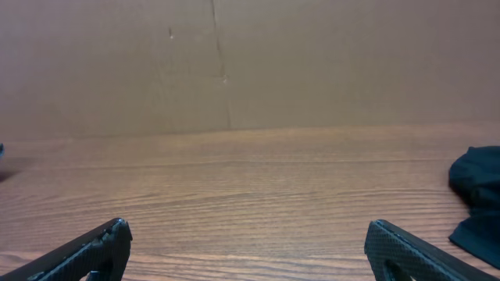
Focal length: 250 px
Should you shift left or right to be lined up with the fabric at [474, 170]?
Right
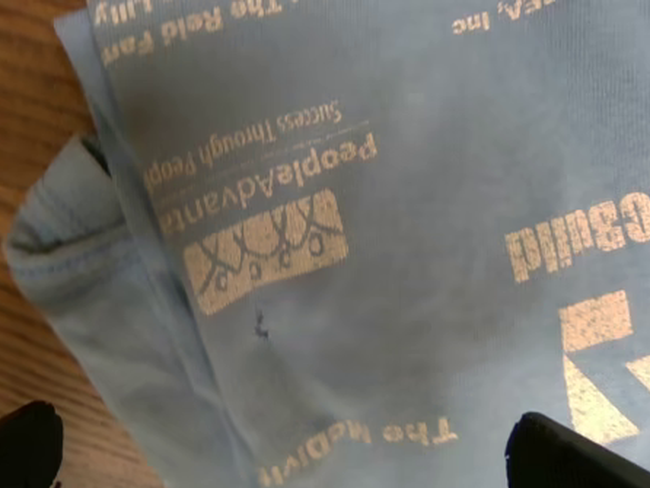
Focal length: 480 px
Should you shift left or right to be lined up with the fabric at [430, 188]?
Right
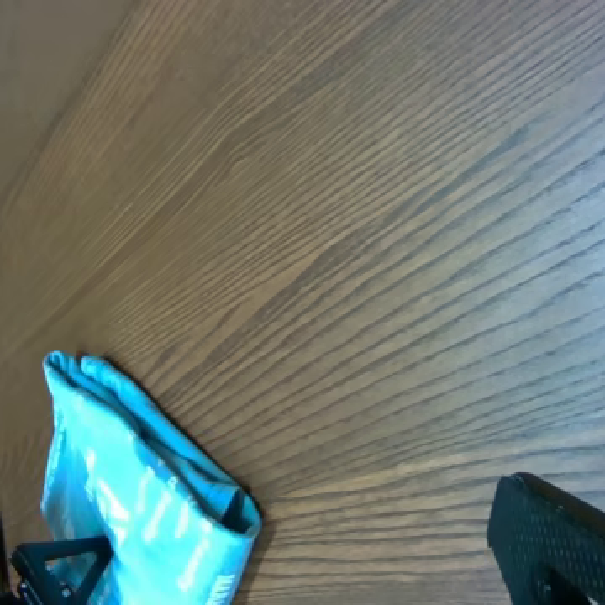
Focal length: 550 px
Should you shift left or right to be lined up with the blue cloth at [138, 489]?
Left
